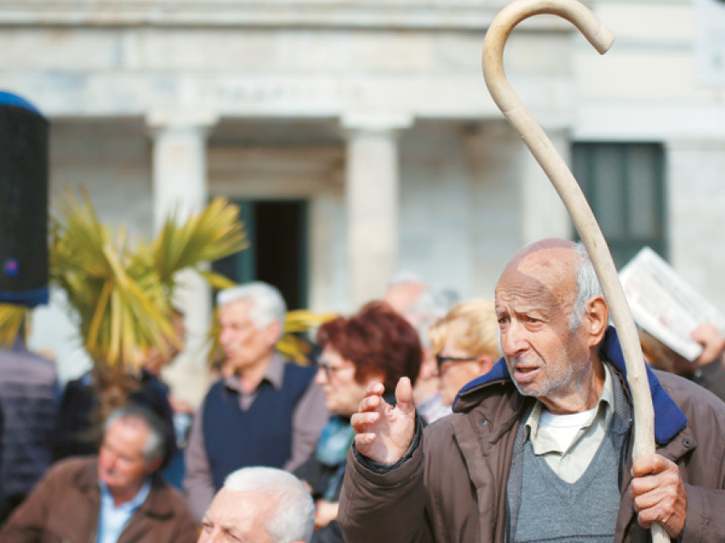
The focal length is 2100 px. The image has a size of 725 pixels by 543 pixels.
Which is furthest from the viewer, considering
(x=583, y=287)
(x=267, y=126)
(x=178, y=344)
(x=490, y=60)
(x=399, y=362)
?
(x=267, y=126)

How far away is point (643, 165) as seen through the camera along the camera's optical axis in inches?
1261

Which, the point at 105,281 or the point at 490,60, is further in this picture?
the point at 105,281

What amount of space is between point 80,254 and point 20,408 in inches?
49.8

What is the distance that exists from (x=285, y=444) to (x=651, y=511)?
554 centimetres

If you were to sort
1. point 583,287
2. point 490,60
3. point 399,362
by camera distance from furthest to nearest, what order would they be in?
point 399,362 → point 583,287 → point 490,60

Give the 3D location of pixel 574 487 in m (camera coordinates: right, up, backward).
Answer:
(0.50, -0.51, -4.93)

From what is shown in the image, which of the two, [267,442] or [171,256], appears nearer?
[267,442]

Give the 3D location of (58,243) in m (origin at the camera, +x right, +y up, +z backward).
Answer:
(-2.00, 0.18, -13.85)

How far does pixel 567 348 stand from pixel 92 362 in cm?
853

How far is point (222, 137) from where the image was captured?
31.3 m

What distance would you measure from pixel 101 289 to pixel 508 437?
897 centimetres

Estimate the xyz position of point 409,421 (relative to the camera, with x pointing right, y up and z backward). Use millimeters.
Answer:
(103, -327, -4574)

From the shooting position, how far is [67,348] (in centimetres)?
2924

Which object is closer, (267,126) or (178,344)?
(178,344)

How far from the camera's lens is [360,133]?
2741 centimetres

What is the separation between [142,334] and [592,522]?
8.43 m

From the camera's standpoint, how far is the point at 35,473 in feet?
41.2

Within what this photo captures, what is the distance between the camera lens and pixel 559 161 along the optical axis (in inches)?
164

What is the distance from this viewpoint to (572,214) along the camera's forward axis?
4183 mm

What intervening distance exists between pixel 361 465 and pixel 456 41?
2305 cm

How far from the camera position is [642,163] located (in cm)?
3199

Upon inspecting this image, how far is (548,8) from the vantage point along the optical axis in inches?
163
